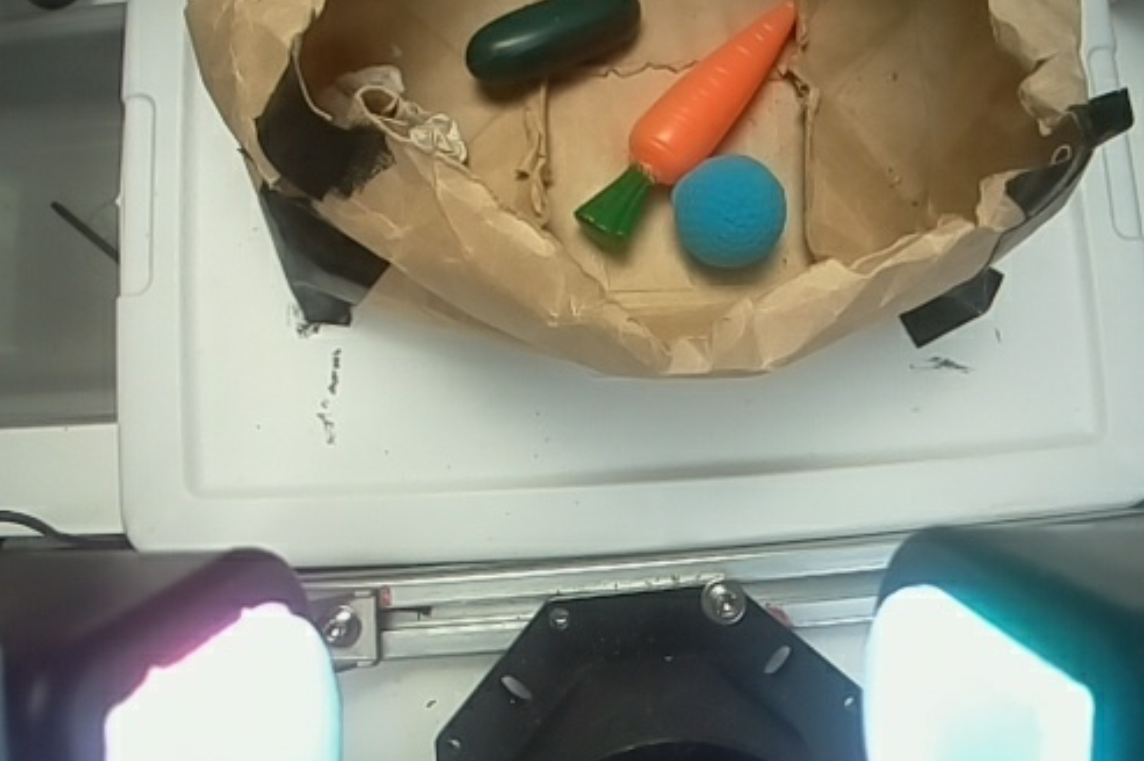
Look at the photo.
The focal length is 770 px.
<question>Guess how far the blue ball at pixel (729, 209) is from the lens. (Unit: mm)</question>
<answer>Somewhere near 267mm.</answer>
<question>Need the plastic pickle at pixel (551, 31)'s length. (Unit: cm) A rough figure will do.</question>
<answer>Estimated 7cm.</answer>
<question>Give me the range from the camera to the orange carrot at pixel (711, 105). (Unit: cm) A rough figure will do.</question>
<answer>The depth is 28cm.</answer>
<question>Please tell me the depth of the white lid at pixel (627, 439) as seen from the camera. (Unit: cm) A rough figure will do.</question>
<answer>Roughly 29cm from the viewpoint.</answer>
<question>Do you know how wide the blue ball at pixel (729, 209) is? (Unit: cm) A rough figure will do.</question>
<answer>I'd say 4cm.</answer>
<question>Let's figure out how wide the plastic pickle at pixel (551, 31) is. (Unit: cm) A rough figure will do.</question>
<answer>The plastic pickle at pixel (551, 31): about 3cm.</answer>
